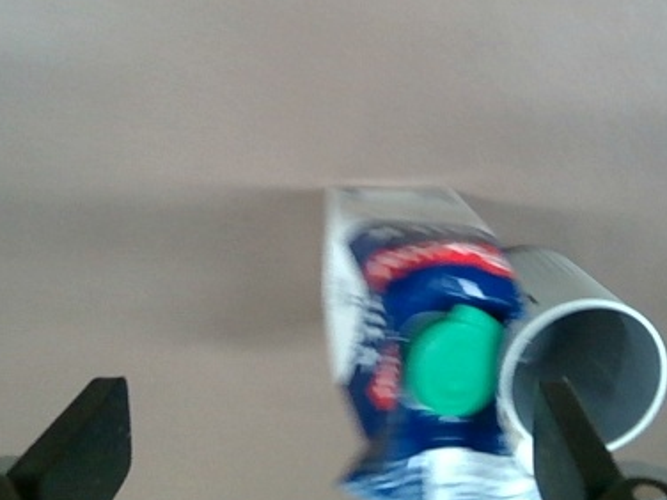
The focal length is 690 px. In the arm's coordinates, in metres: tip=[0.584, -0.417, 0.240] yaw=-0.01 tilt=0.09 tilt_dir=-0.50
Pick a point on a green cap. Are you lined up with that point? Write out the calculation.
Green cap: pixel (449, 362)
Going straight down, the gripper lands at: (323, 215)
Offset right in the picture ≈ 0.038 m
Offset up in the picture ≈ -0.011 m
Picture right, in the arm's axes = (cos(yaw), sin(yaw)) = (cos(-0.01), sin(-0.01)) = (1.000, -0.010)
Picture up, in the arm's axes = (-sin(yaw), cos(yaw)) = (0.010, 1.000)
Move = offset right * picture right + offset up * picture up = 0.038 * (1.000, -0.010) + (-0.011) * (0.010, 1.000) = (0.038, -0.011) m
New position = tip + move = (0.584, -0.417) + (0.038, -0.011) = (0.622, -0.428) m
Distance to move = sqrt(0.038^2 + (-0.011)^2) = 0.040 m
Lined up (within 0.02 m)? 0.040 >= 0.02, so no
